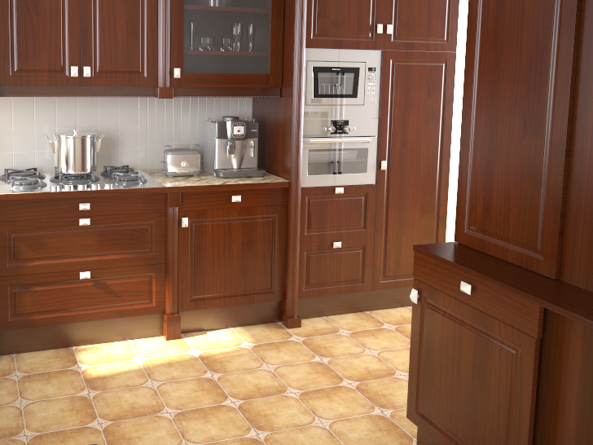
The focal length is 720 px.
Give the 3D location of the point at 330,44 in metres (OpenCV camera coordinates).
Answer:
(0.19, -0.97, 3.87)

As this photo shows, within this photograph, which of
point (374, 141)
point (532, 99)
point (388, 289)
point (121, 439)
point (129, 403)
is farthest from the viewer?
point (388, 289)

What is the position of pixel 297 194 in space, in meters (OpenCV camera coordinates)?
(0.01, -0.15, 3.89)

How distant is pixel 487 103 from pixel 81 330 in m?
2.29

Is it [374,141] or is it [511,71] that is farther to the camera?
[374,141]

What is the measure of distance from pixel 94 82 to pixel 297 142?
110cm

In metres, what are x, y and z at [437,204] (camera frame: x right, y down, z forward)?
(0.84, -0.11, 4.40)

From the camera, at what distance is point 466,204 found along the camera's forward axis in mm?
2663

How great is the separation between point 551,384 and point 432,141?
227 centimetres

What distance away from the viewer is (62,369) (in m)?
3.39

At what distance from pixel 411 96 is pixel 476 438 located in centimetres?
222

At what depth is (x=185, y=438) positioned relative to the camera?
2852mm

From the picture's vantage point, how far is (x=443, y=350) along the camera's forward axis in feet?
8.44

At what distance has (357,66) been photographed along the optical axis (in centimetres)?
398

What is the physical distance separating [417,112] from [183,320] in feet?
5.83

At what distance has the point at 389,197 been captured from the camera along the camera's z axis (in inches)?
167

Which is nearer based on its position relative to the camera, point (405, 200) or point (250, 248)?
point (250, 248)

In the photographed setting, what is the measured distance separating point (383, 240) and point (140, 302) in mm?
1457

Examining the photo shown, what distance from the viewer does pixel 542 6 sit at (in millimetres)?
2243

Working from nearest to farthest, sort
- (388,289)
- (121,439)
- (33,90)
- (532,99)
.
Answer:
(532,99) → (121,439) → (33,90) → (388,289)

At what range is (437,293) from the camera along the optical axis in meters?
2.58

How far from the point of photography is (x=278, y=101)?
158 inches
